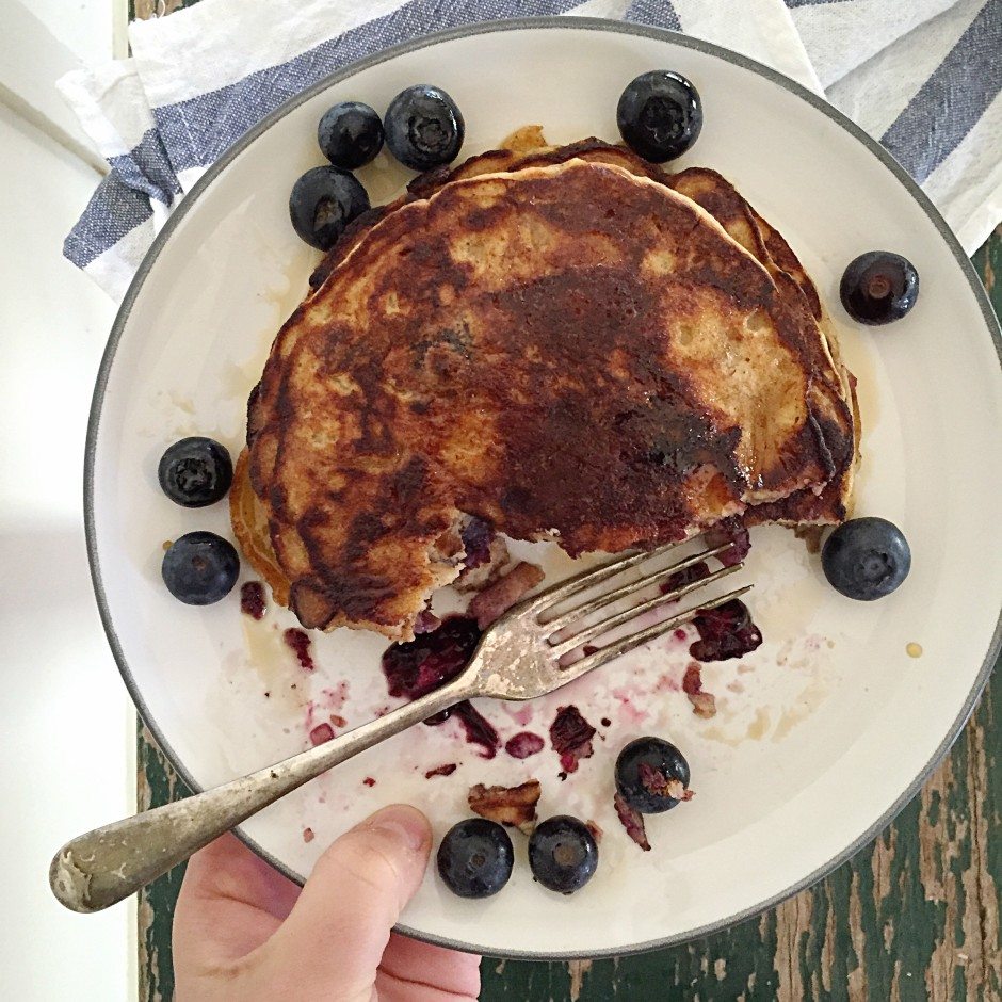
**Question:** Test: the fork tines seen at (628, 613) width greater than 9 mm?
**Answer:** Yep.

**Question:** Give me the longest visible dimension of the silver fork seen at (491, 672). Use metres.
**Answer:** Probably 0.177 m.

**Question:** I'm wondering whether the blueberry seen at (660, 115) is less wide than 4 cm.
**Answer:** Yep.

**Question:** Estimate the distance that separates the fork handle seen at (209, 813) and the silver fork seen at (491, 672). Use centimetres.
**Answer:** Roughly 7.4 cm in a straight line.

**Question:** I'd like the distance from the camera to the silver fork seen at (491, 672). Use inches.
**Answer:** The camera is 13.9 in from the silver fork seen at (491, 672).

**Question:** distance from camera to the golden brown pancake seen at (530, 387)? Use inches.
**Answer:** 13.1 in from the camera.

